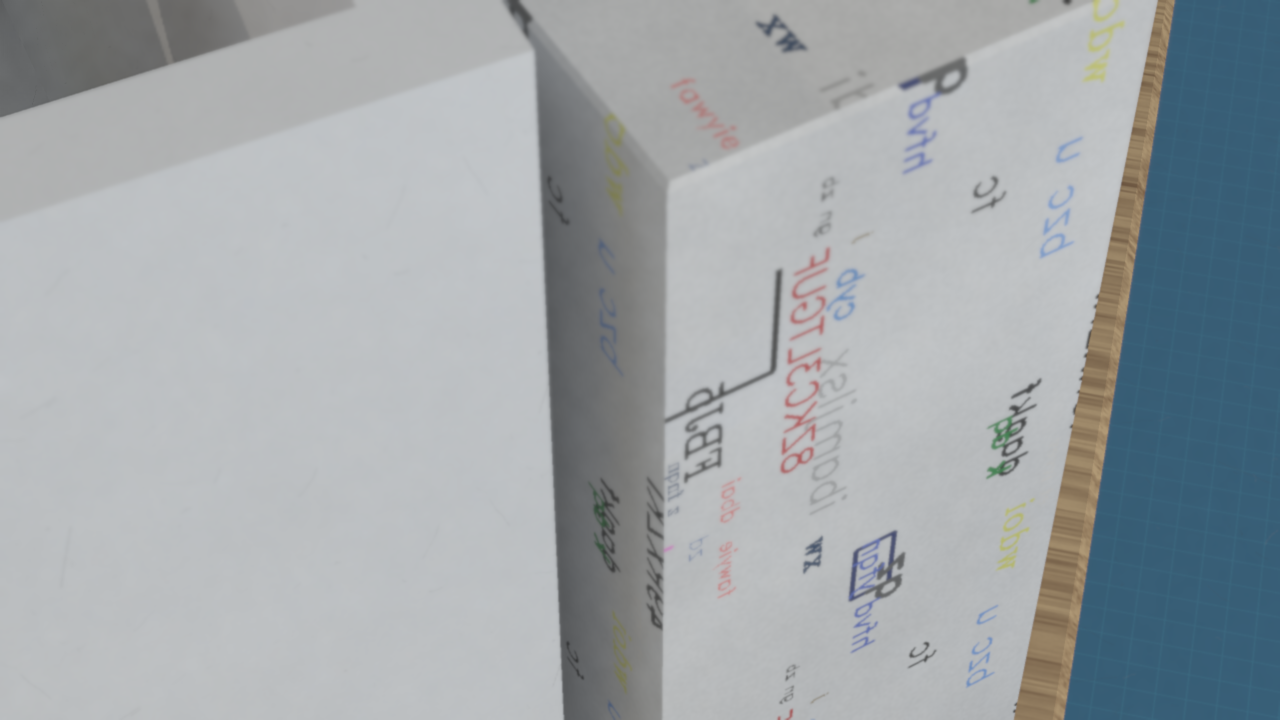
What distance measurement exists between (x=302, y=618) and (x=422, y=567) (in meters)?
0.016

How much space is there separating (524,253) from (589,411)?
48mm

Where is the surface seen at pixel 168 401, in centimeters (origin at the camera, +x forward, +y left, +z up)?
(27.7, 5.0, -0.4)

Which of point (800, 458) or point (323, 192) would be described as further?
point (800, 458)

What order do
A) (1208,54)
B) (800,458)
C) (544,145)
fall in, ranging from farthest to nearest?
1. (1208,54)
2. (800,458)
3. (544,145)

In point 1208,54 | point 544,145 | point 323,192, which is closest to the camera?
point 323,192

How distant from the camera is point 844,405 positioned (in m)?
0.324

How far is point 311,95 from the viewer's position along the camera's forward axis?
0.259 meters

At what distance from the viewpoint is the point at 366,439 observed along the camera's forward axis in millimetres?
296

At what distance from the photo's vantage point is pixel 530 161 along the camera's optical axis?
0.903ft

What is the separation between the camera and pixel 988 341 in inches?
13.06

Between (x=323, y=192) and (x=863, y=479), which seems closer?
(x=323, y=192)

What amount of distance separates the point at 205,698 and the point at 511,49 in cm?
10.0

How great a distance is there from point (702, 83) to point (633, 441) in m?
0.053

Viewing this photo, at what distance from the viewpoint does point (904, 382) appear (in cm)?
32.8

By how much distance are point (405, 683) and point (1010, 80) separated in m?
0.111

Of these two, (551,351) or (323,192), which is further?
(551,351)

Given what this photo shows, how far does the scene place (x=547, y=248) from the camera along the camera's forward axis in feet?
1.043

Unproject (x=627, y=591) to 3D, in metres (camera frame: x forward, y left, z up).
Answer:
(0.345, 0.002, -0.031)

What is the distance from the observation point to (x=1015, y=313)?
0.331 meters

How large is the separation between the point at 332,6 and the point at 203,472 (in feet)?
0.176

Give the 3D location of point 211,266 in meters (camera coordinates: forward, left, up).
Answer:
(0.265, 0.044, 0.010)

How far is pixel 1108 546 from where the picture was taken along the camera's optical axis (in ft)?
4.219
